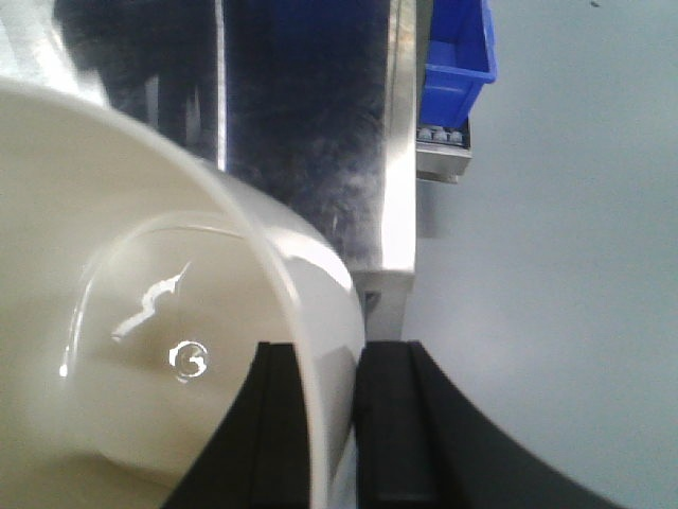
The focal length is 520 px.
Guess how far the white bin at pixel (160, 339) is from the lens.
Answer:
approximately 17.7 centimeters
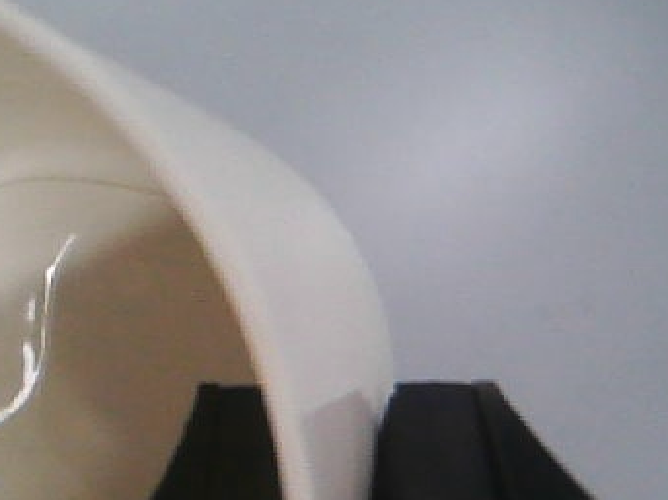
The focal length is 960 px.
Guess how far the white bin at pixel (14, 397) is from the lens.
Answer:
approximately 18.2 centimeters
